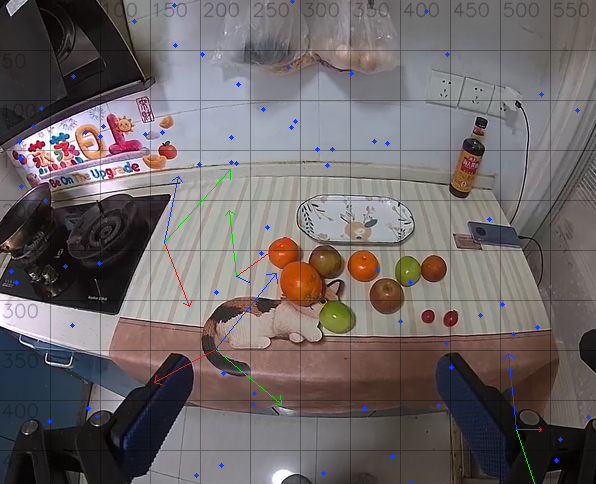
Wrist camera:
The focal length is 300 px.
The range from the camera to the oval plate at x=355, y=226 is 68.1 cm.
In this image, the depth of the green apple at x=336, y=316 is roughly 49.4 cm.
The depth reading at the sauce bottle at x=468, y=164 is 66.8 cm.
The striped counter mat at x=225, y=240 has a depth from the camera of 68.7 cm.
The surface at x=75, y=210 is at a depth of 84.1 cm.
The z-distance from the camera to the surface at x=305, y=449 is 96.5 cm.
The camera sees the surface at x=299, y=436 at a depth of 100.4 cm.
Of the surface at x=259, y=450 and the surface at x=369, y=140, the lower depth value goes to the surface at x=369, y=140.
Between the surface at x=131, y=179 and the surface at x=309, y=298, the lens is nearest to the surface at x=309, y=298.
